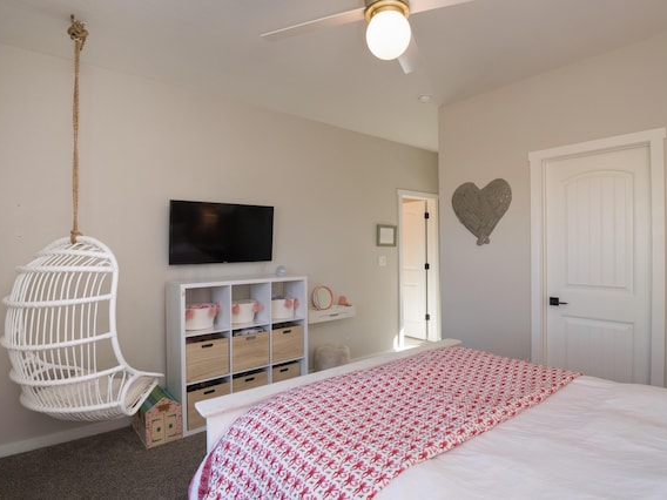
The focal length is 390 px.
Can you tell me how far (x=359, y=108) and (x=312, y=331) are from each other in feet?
7.18

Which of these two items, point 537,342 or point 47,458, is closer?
point 47,458

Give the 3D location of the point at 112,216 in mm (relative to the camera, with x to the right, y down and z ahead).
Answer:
(-1575, -239, 2834)

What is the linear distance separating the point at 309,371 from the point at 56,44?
3.15m

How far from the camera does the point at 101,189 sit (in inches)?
110

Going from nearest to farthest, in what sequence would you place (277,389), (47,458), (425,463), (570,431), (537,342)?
(425,463)
(570,431)
(277,389)
(47,458)
(537,342)

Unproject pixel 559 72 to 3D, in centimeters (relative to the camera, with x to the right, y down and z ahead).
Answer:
(163, -128, 278)

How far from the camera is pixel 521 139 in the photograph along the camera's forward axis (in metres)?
3.01

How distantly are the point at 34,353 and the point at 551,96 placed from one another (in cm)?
366

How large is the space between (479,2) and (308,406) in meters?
2.13

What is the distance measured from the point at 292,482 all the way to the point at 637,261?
2574 mm

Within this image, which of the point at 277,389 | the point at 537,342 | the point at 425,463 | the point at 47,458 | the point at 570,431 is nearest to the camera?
the point at 425,463

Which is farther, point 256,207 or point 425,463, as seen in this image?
point 256,207

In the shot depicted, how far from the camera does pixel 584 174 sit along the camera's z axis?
2.74m

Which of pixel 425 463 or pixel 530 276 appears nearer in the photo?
pixel 425 463

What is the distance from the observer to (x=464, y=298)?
3377mm

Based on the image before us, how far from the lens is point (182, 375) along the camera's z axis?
2.74 m

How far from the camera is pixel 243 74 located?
2910 mm

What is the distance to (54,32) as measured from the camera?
2355mm

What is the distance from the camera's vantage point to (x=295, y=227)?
3.81 m

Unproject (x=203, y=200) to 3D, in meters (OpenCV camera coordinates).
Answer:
(-1.06, -0.41, 3.23)

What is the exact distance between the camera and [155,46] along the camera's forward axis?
250 cm

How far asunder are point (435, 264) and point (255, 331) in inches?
115
